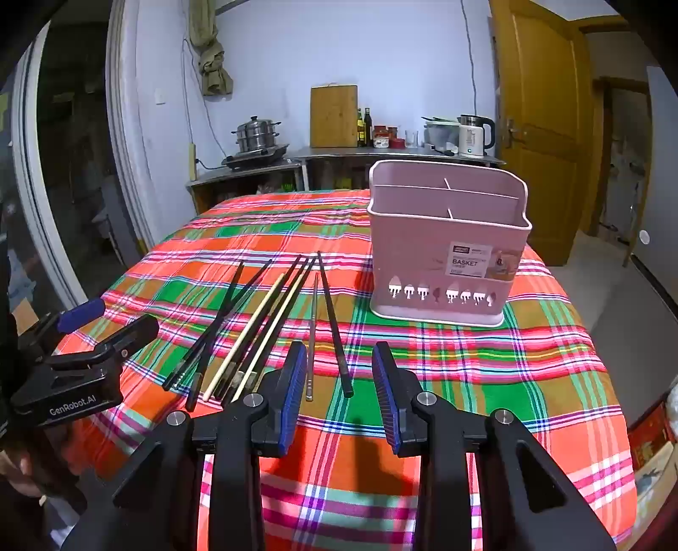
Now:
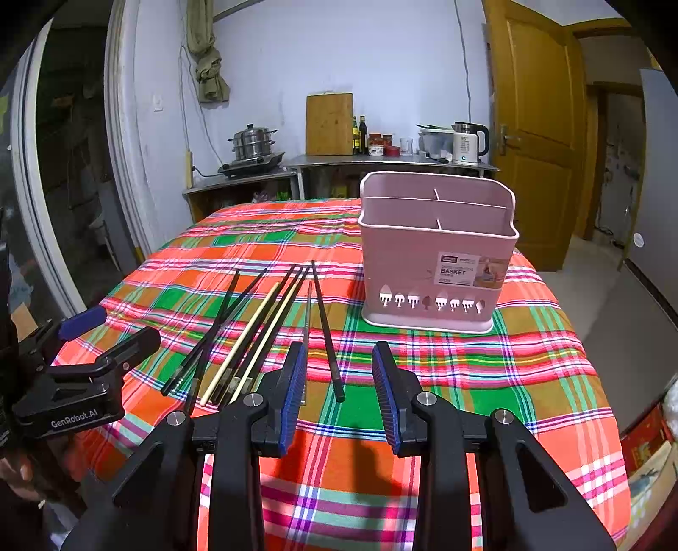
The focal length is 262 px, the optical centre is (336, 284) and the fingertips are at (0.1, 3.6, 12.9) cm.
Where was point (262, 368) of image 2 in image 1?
[267, 362]
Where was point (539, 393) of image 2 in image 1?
[551, 389]
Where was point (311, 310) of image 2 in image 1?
[318, 302]
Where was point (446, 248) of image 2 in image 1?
[458, 238]
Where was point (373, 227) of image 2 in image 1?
[383, 216]
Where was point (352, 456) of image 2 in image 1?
[355, 455]
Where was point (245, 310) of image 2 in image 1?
[249, 302]
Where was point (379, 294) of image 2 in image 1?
[388, 285]
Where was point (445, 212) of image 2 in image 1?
[457, 202]
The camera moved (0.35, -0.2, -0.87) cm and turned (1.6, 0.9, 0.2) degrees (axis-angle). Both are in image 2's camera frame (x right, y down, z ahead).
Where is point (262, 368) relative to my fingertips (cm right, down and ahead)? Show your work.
In image 1: (267, 362)
Lens distortion: small
Without the rotation = (267, 362) rotated by (-1.6, -0.9, -0.2) degrees = (262, 371)
Parallax in y = 371 - 368 = 3 px, too small to triangulate
Estimated depth: about 23.0 cm
Right of the camera: about -6.9 cm
Down from the camera: about 7.9 cm
Offset = (right, down, depth) - fingertips = (-6.9, 7.9, 23.0) - (0.1, 3.6, 12.9) = (-7.0, 4.3, 10.1) cm
Would closing now pinch that exact spot? no
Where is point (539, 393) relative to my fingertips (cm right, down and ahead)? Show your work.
In image 1: (551, 389)
Lens distortion: too large to triangulate
Estimated depth: about 16.4 cm
Right of the camera: about 18.0 cm
Down from the camera: about 9.7 cm
Offset = (right, down, depth) - fingertips = (18.0, 9.7, 16.4) - (0.1, 3.6, 12.9) = (17.9, 6.1, 3.5) cm
Would closing now pinch that exact spot? no
